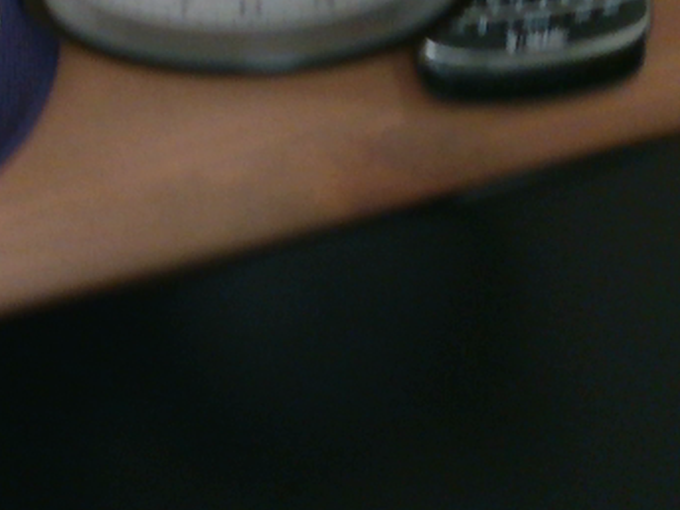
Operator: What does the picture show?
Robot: A blurry close view of a brown, wood-like surface with a rounded grey-rimmed object, a dark device with small light markings, a bit of something purple at the left, and a large dark area below.
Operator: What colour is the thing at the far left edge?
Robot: It is purple.
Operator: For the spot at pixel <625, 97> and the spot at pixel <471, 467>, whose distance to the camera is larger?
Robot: the spot at pixel <625, 97>
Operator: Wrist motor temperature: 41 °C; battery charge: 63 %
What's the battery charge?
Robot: 63 %
